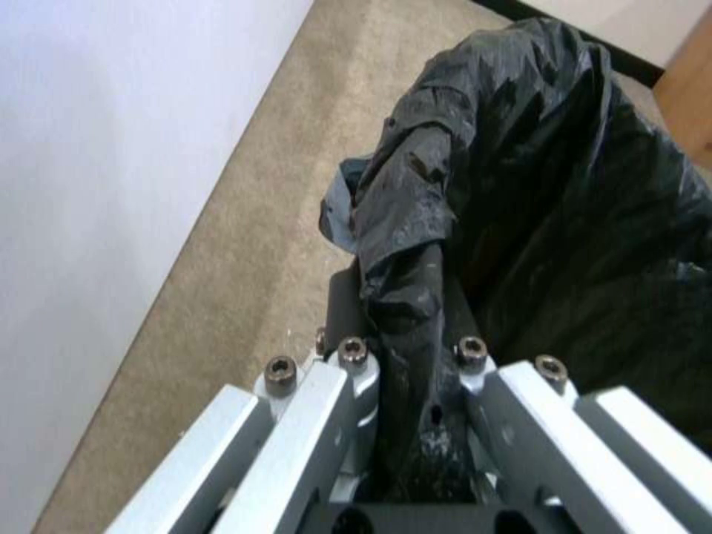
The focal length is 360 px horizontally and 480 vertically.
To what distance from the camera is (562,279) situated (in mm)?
194

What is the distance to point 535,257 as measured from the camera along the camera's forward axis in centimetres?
19.1

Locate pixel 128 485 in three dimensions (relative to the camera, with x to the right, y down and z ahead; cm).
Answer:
(-24.8, 17.9, 39.3)

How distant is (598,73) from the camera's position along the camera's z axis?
15.9cm

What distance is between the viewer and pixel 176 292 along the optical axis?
50.5cm

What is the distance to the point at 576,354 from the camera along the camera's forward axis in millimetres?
191

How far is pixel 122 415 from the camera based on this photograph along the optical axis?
1.381 ft

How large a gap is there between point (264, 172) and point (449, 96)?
0.56m

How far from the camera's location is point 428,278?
104 millimetres

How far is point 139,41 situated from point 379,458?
37.2 cm

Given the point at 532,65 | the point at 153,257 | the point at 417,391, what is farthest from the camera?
the point at 153,257

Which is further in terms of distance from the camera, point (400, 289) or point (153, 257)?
point (153, 257)

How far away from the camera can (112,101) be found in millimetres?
320

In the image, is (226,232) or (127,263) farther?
(226,232)

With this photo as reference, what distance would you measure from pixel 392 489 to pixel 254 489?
43 mm

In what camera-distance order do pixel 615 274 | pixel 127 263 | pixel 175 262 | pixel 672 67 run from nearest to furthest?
pixel 615 274, pixel 127 263, pixel 175 262, pixel 672 67

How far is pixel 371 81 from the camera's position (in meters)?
0.86

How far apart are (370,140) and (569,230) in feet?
1.99

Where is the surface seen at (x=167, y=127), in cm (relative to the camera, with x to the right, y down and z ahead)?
(-21.6, -12.0, 41.6)

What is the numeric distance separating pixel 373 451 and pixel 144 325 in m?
0.47

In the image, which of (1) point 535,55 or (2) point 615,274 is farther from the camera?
(2) point 615,274

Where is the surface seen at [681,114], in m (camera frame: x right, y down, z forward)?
(0.995, -0.349, 1.106)

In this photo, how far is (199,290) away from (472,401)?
49.1 centimetres
